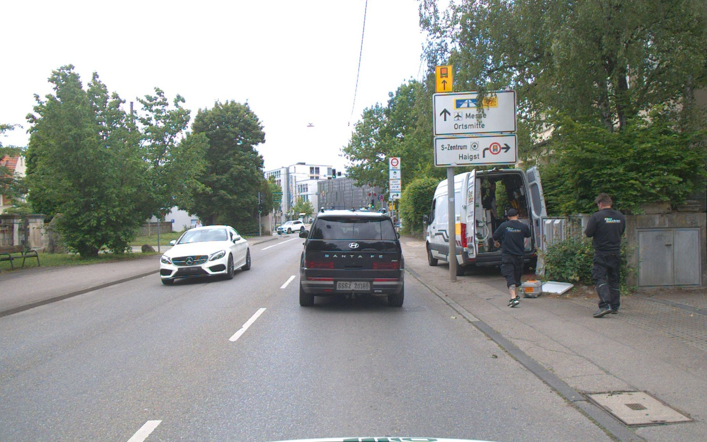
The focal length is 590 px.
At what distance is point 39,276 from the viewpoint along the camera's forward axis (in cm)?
1787

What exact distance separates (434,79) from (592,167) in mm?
4773

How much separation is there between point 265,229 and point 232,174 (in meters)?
18.5

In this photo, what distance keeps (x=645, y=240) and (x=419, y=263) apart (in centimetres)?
977

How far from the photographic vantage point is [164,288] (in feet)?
48.2

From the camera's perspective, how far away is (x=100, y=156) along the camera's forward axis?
23090 mm

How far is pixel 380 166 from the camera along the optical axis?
4857 centimetres

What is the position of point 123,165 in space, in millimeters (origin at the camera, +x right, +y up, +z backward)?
(-10653, 2228, -26847)

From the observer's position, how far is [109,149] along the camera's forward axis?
975 inches

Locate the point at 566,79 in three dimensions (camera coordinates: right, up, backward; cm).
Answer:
(464, 295, -1332)

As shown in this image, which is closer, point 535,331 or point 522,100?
point 535,331

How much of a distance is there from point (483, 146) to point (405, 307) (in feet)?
18.0

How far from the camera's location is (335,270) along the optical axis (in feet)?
32.3

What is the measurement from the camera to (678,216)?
1124cm

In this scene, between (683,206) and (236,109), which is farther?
(236,109)

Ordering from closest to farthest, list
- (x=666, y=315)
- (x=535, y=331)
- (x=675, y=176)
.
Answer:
(x=535, y=331) < (x=666, y=315) < (x=675, y=176)

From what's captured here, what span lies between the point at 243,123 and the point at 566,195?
40.9 m

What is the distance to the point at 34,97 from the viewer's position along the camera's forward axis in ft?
77.3

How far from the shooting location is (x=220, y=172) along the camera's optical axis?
52.6 metres

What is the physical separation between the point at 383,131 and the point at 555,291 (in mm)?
42125

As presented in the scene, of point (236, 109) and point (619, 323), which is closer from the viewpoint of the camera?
point (619, 323)

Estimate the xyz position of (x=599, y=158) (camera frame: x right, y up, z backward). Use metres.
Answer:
(4.68, 1.08, -11.58)

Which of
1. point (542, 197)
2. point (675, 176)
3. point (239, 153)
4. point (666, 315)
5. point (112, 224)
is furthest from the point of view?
point (239, 153)
